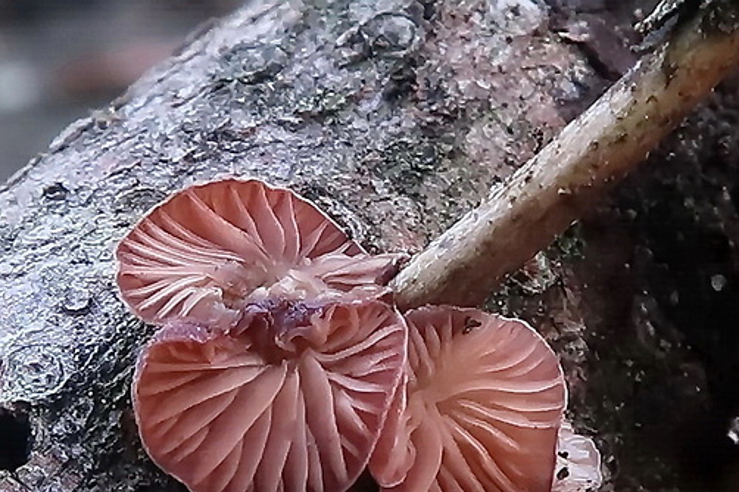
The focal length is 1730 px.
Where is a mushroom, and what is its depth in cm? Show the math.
Location: (237, 255)
Opposite edges: (119, 258), (390, 255)
Size in pixels = √((390 − 119)² + (258 − 255)²) = 271 px
Real size ≈ 1.1 cm
Depth = focal length × real size / size in pixels = 1730 × 1.1 / 271 = 7.0 cm
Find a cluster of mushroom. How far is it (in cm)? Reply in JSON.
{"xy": [333, 383], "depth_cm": 6.4}
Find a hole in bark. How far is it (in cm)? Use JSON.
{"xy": [3, 438], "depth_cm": 6.8}
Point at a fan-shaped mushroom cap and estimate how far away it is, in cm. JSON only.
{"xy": [470, 442], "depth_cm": 6.6}
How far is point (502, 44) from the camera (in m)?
0.078
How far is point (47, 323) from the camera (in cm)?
6.9
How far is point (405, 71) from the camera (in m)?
0.077
